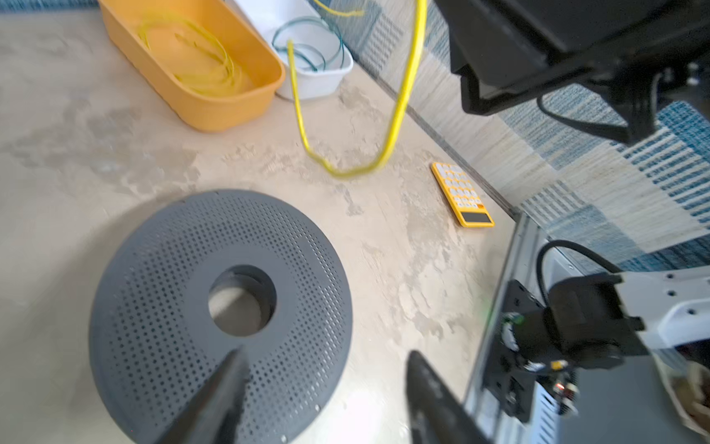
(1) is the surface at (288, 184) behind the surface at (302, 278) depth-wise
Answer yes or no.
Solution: yes
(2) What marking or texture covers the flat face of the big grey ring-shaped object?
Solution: It is covered with a pattern of many small dots or holes.
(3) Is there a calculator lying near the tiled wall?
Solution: Yes, there is.
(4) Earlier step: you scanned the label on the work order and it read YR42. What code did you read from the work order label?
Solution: It read YR42.
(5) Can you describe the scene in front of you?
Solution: I'm looking down at a mottled beige surface with a large grey disc that has a hole in its middle. Behind it are an orange container and a white container with thin cable-like strands in them, and a small calculator lies off to the right by a tiled wall. A yellow strand hangs in front of the view, and parts of robotic equipment show at the right side.
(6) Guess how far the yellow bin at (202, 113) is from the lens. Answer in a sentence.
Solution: From the lens, the yellow bin at (202, 113) is about 318 mm away.
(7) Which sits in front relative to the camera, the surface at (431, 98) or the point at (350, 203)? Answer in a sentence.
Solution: In this photo, of the surface at (431, 98) and the point at (350, 203), the one closer to the camera is the point at (350, 203).
